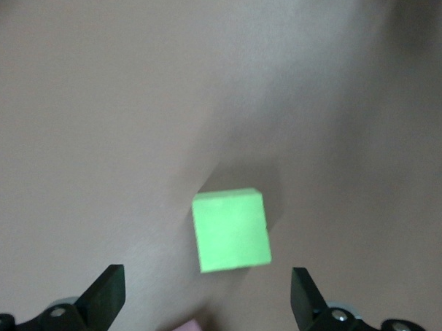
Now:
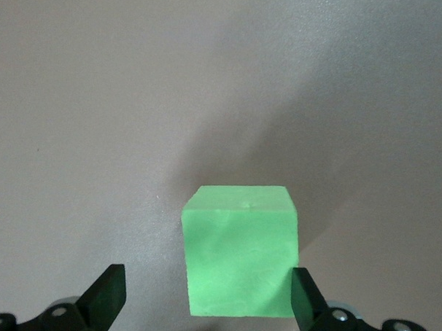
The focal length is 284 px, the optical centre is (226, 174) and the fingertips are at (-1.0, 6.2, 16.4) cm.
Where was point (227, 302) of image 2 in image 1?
[225, 259]
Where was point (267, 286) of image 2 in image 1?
[249, 244]
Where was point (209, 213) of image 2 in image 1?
[209, 201]
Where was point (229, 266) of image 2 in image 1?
[224, 234]
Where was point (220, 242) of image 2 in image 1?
[218, 218]
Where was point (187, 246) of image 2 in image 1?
[197, 223]
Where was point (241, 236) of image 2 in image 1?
[230, 213]
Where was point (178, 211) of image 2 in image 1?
[178, 214]
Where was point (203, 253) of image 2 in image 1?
[208, 226]
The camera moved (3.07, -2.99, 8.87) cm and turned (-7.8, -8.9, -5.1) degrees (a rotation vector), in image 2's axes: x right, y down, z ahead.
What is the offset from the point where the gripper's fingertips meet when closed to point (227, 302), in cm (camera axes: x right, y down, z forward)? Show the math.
Match in image 1: (225, 259)
Lens distortion: small
Without the rotation = (225, 259) rotated by (7.8, 8.9, 5.1) degrees = (263, 220)
Shift in y = 220 - 302 = -82 px
Pixels from centre = 220 - 174 = 46 px
Depth = (focal length * move down - pixels from centre * move ahead) / shift = (284 * (-2.99) - 46 * 8.87) / (-82) = (-849.16 - 408.02) / (-82) = -1257.18 / (-82) = 15.3 cm
Right of the camera = (x - centre x) * depth / focal length = (227 - 226) * 15.3 / 284 = 0.1 cm
Down from the camera = (y - centre y) * depth / focal length = (302 - 174) * 15.3 / 284 = 6.9 cm
Offset = (right, down, depth) - fingertips = (0.1, 6.9, 15.3) - (-1.0, 6.2, 16.4) = (1.1, 0.7, -1.1) cm
If I closed now, would that point be between the fingertips? yes
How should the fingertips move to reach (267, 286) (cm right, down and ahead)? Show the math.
Match in image 1: (249, 244)
Lens distortion: small
Without the rotation = (249, 244) rotated by (7.8, 8.9, 5.1) degrees = (289, 209)
Shift in y = 209 - 286 = -77 px
Pixels from centre = 209 - 174 = 35 px
Depth = (focal length * move down - pixels from centre * move ahead) / shift = (284 * (-2.99) - 35 * 8.87) / (-77) = (-849.16 - 310.45) / (-77) = -1159.61 / (-77) = 15.1 cm
Right of the camera = (x - centre x) * depth / focal length = (267 - 226) * 15.1 / 284 = 2.2 cm
Down from the camera = (y - centre y) * depth / focal length = (286 - 174) * 15.1 / 284 = 6.0 cm
Offset = (right, down, depth) - fingertips = (2.2, 6.0, 15.1) - (-1.0, 6.2, 16.4) = (3.2, -0.2, -1.3) cm
If I closed now, would that point be between the fingertips? maybe
